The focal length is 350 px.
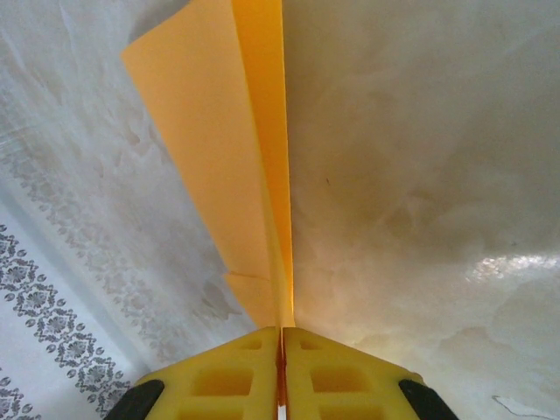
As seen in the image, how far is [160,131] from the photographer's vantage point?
0.149 meters

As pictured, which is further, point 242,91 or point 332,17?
point 242,91

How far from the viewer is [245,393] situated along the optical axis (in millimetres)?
71

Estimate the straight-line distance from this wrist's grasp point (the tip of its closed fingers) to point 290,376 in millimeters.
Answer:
29

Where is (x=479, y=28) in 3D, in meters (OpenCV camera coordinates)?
(0.035, -0.033, 0.060)

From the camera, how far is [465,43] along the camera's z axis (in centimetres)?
6.3

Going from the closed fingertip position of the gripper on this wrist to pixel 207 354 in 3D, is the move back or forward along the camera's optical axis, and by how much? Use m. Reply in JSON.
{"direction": "back", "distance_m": 0.020}

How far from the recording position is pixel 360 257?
0.111 metres

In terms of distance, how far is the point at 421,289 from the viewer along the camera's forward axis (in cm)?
10.1

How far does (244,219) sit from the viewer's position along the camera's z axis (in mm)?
142

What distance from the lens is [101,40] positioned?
0.468 feet

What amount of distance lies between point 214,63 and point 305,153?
3.8 centimetres

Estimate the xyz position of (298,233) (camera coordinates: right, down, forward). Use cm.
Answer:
(0.7, 0.7, 12.5)

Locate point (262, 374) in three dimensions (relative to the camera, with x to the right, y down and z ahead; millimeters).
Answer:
(-3, 31, 66)

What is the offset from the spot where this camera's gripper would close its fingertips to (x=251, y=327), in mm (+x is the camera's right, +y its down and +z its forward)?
(-17, 32, 109)

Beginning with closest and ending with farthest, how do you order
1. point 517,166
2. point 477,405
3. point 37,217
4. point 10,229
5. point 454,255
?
point 517,166 → point 454,255 → point 477,405 → point 37,217 → point 10,229

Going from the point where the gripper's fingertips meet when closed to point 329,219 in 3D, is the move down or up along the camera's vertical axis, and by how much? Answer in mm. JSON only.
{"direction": "up", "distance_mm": 34}

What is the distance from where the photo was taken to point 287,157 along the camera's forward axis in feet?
0.347

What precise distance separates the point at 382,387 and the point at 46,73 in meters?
0.239

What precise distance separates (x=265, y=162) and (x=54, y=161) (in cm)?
27.1

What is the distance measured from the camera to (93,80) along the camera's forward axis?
16.7 cm

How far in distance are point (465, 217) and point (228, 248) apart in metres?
0.111

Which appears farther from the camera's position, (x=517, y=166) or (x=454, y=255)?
(x=454, y=255)

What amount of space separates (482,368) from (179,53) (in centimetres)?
13.6

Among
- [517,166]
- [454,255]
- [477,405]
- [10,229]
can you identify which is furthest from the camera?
[10,229]

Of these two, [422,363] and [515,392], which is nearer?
[515,392]

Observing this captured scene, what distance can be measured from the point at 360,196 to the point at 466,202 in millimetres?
28
